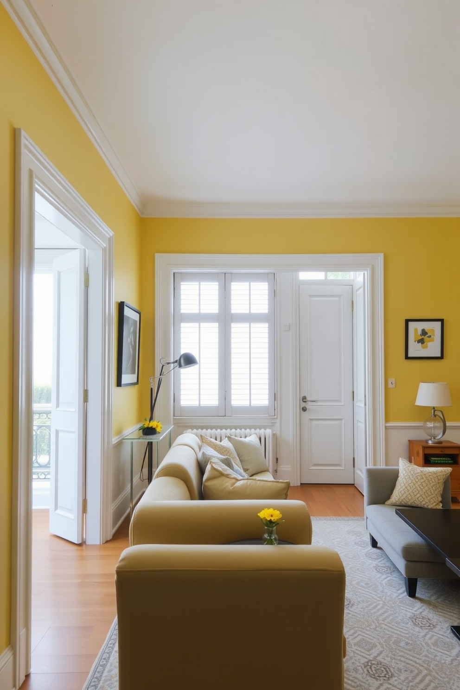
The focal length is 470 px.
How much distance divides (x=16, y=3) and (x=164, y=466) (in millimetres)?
2350

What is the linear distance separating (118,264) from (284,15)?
2.38 metres

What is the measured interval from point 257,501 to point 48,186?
194 cm

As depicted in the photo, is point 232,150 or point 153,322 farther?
point 153,322

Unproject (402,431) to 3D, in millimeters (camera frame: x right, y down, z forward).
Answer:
(1828, 918, 4953)

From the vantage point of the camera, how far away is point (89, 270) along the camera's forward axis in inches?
148

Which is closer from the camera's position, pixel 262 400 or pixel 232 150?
pixel 232 150

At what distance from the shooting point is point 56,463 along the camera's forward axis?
391 cm

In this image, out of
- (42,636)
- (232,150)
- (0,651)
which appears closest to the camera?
(0,651)

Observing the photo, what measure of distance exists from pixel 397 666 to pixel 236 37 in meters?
3.19

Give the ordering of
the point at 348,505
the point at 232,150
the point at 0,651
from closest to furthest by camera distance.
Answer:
1. the point at 0,651
2. the point at 232,150
3. the point at 348,505

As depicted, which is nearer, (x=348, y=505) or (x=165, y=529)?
(x=165, y=529)

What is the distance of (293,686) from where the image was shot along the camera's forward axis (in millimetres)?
1573

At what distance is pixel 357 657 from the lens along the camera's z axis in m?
2.24

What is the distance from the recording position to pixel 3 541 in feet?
6.57

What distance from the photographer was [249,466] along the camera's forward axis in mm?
3918

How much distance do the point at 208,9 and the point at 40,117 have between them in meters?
1.00

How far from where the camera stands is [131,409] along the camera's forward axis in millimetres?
4602

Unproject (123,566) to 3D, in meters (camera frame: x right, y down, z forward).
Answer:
(-0.35, 0.74, 1.55)

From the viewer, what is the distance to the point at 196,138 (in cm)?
356

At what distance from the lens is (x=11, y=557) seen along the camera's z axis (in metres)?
2.08

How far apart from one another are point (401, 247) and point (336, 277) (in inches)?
38.0

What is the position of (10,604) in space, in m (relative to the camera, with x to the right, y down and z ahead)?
(-0.97, 1.15, 2.06)
